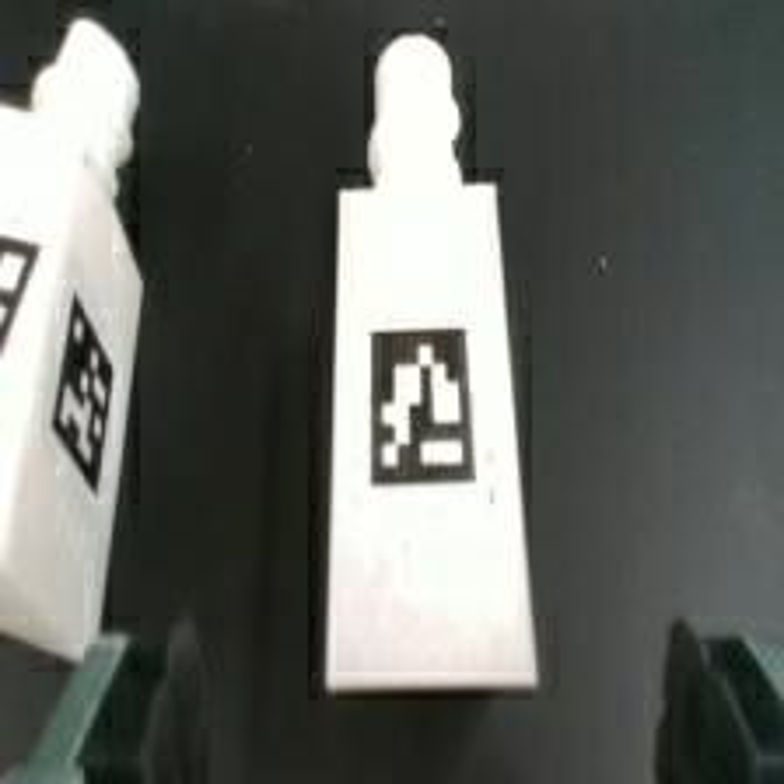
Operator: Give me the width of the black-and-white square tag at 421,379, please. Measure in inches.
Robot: About 0.7 in.
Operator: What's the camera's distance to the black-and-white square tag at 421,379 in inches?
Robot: About 4.2 in from the camera.
